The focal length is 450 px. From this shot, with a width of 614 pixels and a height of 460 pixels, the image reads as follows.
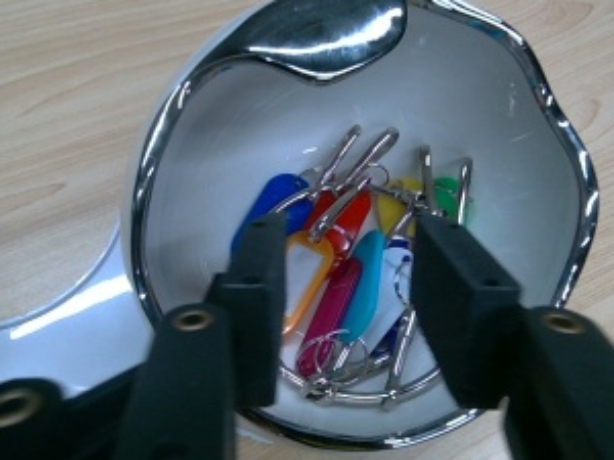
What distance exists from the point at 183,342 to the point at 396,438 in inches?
3.00

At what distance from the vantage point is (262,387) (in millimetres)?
81

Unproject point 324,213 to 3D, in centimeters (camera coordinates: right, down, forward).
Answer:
(0.7, -0.7, 17.7)

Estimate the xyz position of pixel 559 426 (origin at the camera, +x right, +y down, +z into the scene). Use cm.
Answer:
(3.2, 2.5, 5.6)

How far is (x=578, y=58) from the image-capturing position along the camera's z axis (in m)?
0.261

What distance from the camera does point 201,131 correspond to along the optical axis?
15.0cm

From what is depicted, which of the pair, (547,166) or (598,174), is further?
(598,174)

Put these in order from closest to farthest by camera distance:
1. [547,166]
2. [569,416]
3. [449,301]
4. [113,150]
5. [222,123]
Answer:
[569,416], [449,301], [547,166], [222,123], [113,150]

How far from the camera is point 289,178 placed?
0.186 m

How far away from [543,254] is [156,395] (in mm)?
127

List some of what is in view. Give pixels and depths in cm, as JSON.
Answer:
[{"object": "bowl", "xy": [531, 113], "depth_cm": 13.5}]

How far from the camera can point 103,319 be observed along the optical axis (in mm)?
175

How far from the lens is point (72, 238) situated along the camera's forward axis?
0.653 feet

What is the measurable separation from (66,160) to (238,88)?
114 mm

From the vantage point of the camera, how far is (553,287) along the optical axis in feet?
0.439

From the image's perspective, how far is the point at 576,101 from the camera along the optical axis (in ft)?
0.816

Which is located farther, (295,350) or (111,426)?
(295,350)

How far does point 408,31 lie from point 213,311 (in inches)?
4.31
